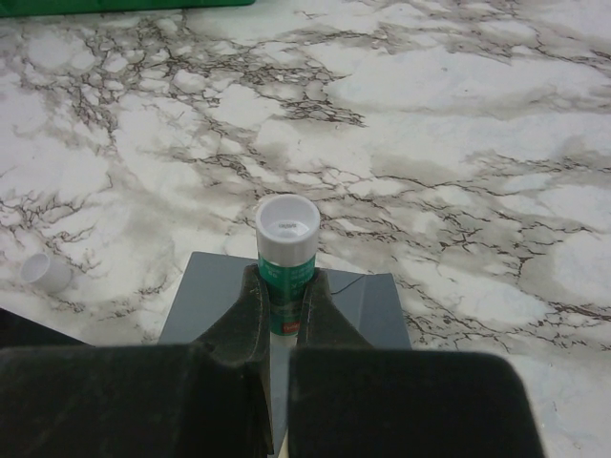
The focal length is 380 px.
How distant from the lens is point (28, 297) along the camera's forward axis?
24.2 centimetres

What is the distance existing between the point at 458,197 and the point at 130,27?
37.6cm

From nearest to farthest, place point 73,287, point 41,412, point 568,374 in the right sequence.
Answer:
point 41,412 < point 568,374 < point 73,287

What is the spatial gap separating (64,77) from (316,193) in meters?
0.30

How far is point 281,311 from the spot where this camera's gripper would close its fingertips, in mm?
48

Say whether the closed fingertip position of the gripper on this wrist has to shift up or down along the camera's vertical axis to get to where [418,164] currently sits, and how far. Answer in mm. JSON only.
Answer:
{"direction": "up", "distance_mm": 63}

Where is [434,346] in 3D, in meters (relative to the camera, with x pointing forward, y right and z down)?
(0.188, 0.064, 0.058)

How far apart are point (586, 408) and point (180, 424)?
0.20 m

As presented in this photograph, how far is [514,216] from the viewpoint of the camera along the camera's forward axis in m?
0.22

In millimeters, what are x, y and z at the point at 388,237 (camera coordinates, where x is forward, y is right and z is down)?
(223, 47, 4)

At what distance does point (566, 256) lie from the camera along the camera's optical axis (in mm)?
200

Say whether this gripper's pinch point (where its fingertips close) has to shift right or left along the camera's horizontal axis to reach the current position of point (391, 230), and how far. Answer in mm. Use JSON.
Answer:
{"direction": "right", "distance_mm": 56}

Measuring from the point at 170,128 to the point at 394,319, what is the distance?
235 mm

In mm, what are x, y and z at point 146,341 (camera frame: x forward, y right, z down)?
(214, -93, 63)

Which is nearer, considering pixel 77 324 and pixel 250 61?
pixel 77 324

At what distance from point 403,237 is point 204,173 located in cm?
14.7

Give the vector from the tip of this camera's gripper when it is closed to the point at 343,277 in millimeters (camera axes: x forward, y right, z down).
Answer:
(37, 23, 3)

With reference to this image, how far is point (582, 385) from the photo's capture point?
0.17 meters

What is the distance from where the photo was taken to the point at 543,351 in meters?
0.18

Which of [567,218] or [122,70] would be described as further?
[122,70]

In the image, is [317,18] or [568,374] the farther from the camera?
[317,18]

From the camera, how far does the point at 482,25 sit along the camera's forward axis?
0.30 meters

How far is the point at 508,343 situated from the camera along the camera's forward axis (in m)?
0.18

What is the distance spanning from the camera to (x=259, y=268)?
0.13 metres

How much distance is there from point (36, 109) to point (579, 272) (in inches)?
17.45

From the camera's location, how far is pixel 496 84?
27.0 centimetres

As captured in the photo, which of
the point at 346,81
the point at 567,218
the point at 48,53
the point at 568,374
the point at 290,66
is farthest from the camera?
the point at 48,53
